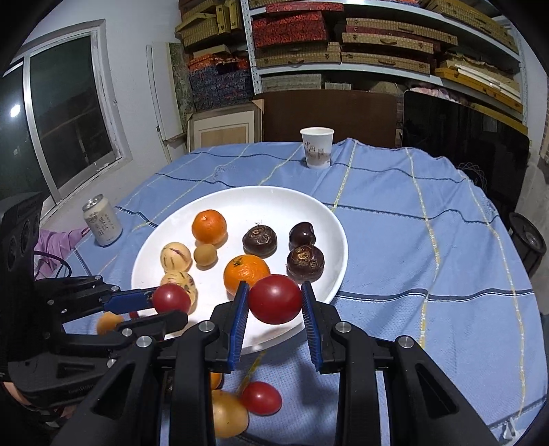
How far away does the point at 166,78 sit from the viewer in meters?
1.098

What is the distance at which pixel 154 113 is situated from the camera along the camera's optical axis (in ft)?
3.787

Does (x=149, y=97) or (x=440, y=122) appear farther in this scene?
(x=149, y=97)

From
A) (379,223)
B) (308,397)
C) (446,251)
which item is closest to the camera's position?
(308,397)

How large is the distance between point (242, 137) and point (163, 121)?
642mm

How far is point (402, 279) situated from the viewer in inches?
7.80

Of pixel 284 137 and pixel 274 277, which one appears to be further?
pixel 284 137

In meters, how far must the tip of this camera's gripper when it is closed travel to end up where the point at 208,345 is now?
0.066

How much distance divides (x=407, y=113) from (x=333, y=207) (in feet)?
3.246

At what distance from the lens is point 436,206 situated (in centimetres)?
29.3

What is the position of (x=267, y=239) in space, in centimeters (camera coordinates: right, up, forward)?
(-0.9, -0.6, 24.1)

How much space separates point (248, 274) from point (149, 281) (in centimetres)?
13.6

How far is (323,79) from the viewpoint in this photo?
40.09 inches

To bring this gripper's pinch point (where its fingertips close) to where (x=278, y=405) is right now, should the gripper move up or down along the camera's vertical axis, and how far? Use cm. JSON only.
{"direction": "down", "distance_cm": 8.8}

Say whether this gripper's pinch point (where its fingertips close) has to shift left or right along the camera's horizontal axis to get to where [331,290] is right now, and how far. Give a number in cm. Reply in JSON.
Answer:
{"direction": "right", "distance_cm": 4.6}

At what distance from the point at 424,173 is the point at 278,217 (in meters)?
0.374

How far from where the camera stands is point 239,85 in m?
1.219

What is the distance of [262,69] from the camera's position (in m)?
1.049

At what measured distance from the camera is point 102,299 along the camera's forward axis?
0.116 metres

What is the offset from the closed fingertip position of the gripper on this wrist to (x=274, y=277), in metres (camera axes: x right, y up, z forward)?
(-0.002, 0.012, -0.012)

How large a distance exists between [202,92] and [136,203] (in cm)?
140.9

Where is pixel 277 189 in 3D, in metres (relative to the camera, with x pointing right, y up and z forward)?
(0.003, 0.066, 0.312)

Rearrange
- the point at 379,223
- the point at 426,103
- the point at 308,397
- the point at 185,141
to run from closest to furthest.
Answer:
the point at 308,397, the point at 379,223, the point at 426,103, the point at 185,141

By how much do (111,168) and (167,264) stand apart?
1.303 metres

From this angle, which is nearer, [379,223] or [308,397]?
[308,397]

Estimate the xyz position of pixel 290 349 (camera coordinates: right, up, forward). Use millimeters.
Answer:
(13, -103, 169)

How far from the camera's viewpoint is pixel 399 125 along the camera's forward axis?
94.1 centimetres
